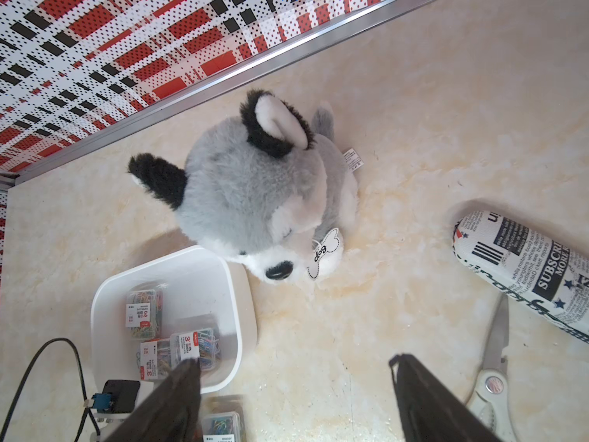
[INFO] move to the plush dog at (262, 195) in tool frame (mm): 21 left, then 35 up, then 86 forward
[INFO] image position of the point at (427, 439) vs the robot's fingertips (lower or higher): lower
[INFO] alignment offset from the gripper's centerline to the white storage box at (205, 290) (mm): 140 left, then 169 down
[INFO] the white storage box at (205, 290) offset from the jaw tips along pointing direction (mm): 255
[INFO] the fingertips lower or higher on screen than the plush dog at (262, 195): lower
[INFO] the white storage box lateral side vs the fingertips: left
